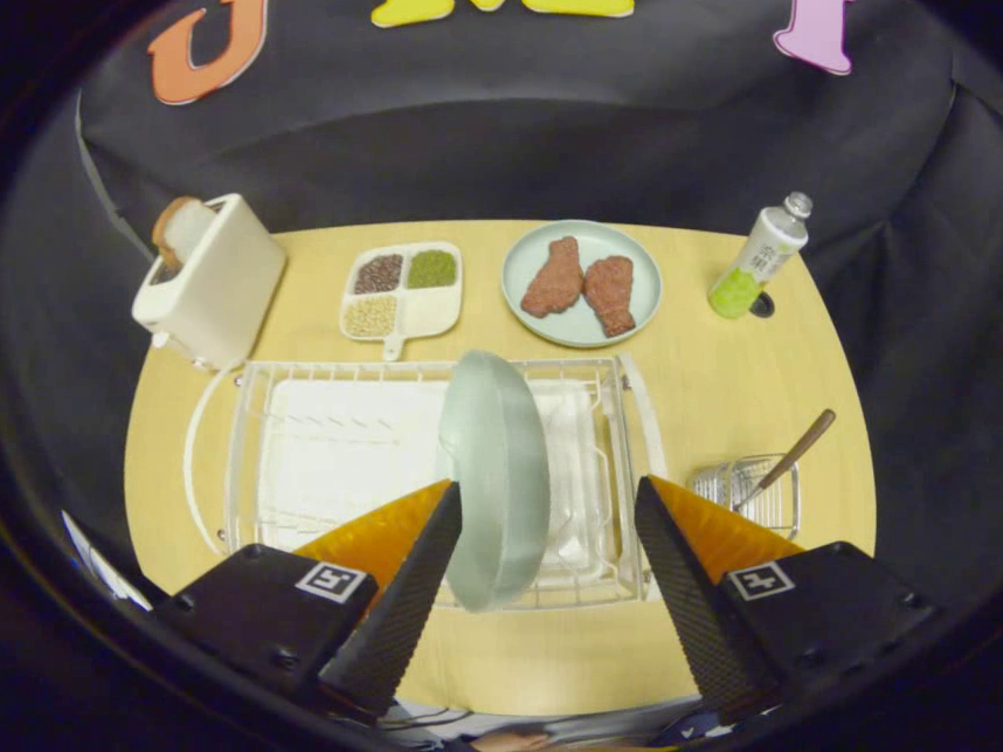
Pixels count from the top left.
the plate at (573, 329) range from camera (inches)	17.9
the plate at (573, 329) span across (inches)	8.5
